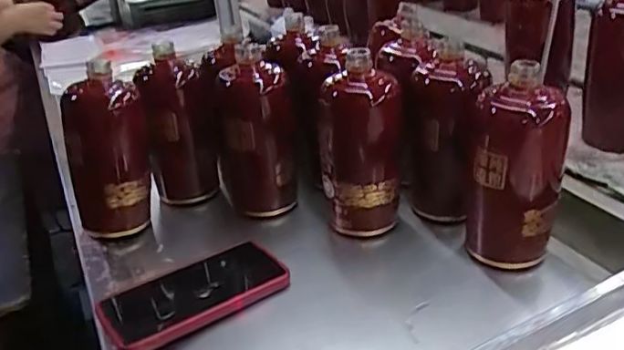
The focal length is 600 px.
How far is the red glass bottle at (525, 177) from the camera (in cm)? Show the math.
Edges: (530, 59), (500, 269)
Physical span ≈ 19.7 cm
Span in the image = sqrt((530 - 500)^2 + (269 - 59)^2) = 212 px
Distance = focal length * physical span / span in the image = 600 * 19.7 / 212 = 55.8 cm
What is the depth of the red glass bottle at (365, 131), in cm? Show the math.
Edges: (359, 47), (359, 237)
Physical span ≈ 20.0 cm
Span in the image = 237 - 47 = 190 px
Distance = focal length * physical span / span in the image = 600 * 20.0 / 190 = 63.2 cm
